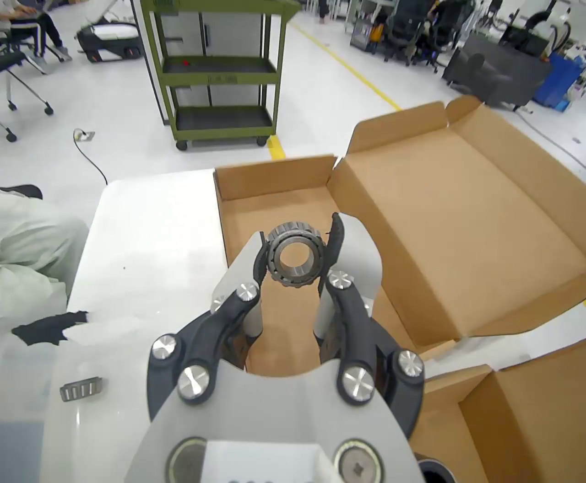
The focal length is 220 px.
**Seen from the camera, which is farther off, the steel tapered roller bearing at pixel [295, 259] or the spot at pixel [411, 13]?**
The spot at pixel [411, 13]

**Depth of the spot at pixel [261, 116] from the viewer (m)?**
1.462 m

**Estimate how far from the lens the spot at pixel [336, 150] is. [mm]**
1508 mm

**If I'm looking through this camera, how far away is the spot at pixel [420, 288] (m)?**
0.251 m

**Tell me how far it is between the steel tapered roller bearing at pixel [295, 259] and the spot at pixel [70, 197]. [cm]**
142.1 cm

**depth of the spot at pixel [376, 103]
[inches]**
80.0 in

